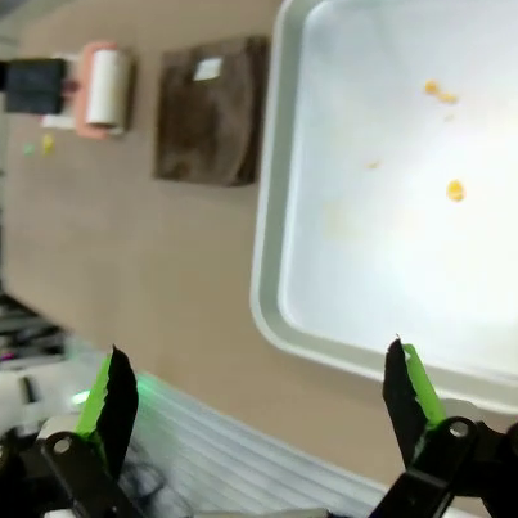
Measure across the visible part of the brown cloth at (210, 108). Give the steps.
Real size ≈ 16.0 cm
Edges: (204, 182), (216, 43)
Size in pixels = √((216 − 204)² + (182 − 43)²) = 140 px
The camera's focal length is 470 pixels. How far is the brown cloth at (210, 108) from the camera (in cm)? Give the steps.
Depth = focal length × real size ÷ size in pixels = 470 × 16.0 ÷ 140 = 53.7 cm
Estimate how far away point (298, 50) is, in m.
0.441
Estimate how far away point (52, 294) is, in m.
0.798
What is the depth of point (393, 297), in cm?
38.0
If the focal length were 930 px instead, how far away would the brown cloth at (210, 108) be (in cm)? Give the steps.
Depth = focal length × real size ÷ size in pixels = 930 × 16.0 ÷ 140 = 106.3 cm
